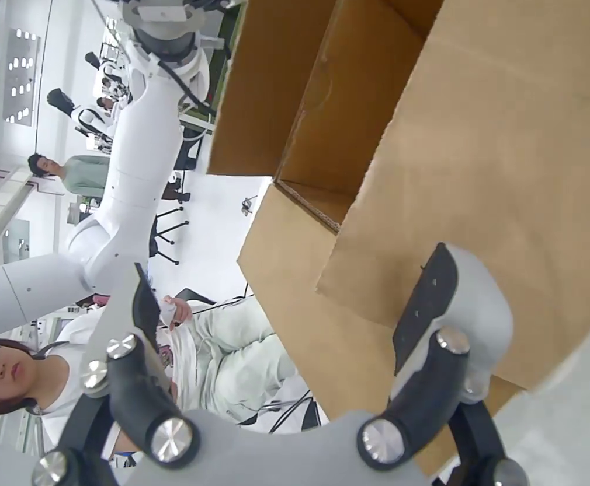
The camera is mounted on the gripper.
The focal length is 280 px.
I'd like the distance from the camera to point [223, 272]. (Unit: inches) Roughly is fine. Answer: Roughly 91 inches.
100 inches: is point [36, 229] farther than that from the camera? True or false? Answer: True
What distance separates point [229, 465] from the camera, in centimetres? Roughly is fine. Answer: It's roughly 5 centimetres from the lens.
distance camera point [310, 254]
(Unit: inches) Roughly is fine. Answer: 11 inches, roughly.
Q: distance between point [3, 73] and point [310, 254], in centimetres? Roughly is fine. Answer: Best guess: 737 centimetres.
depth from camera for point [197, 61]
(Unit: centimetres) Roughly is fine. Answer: Depth: 32 centimetres.
